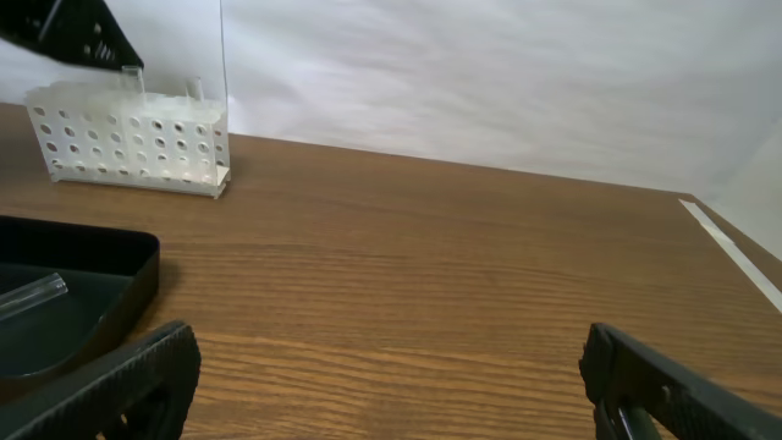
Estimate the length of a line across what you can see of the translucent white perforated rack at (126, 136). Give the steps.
True size ≈ 12.3 cm
Opposite edges: (123, 184), (134, 69)
Apparent size = √((134 − 123)² + (184 − 69)²) = 116 px
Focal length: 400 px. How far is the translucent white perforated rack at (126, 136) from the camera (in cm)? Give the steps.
Depth = focal length × true size ÷ apparent size = 400 × 12.3 ÷ 116 = 42.4 cm
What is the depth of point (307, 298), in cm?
34.0
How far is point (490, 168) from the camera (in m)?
0.64
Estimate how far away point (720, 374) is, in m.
0.34
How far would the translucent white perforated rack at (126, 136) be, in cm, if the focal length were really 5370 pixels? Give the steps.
Depth = focal length × true size ÷ apparent size = 5370 × 12.3 ÷ 116 = 569.4 cm
